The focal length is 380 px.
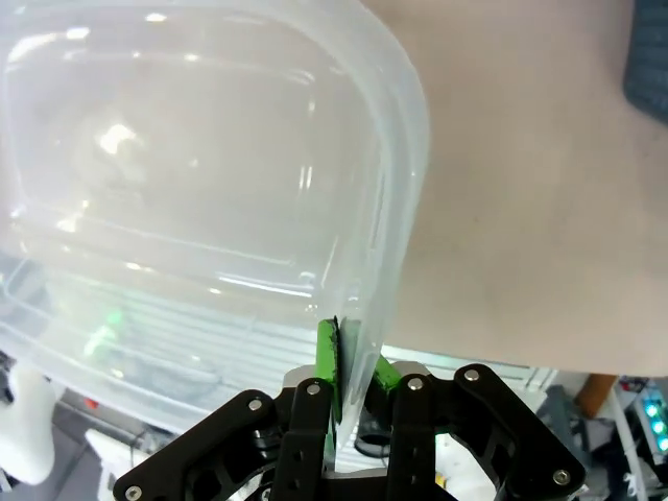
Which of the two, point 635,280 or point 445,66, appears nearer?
point 445,66

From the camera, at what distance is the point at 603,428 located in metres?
1.549

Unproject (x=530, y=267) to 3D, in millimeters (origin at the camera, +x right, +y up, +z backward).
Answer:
(182, -9, -321)

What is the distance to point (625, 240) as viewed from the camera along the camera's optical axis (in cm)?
28.6

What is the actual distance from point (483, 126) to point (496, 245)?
0.107 meters

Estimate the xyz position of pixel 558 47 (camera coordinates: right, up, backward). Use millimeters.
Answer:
(171, 161, -221)

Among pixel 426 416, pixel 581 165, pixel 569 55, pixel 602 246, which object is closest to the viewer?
pixel 426 416

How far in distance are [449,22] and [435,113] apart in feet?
0.239

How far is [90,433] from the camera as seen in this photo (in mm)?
847

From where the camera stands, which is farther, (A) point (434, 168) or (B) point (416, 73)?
(A) point (434, 168)

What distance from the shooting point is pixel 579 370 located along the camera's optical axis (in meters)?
0.372

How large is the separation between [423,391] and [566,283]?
0.975 ft

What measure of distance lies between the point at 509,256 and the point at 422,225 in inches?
3.43

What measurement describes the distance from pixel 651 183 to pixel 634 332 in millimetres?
182

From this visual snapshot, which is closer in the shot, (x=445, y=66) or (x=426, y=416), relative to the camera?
(x=426, y=416)

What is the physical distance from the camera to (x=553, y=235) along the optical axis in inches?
11.81

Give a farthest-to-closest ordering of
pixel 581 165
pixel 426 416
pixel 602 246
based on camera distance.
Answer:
pixel 602 246 > pixel 581 165 > pixel 426 416

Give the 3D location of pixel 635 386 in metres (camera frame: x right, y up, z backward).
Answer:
(1.544, -0.660, -1.426)

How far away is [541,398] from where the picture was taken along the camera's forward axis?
58.4cm

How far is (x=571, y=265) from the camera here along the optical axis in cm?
31.1

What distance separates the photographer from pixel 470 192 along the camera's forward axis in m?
0.298

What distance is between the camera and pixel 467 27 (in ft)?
0.759

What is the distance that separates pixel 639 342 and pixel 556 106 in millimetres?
302
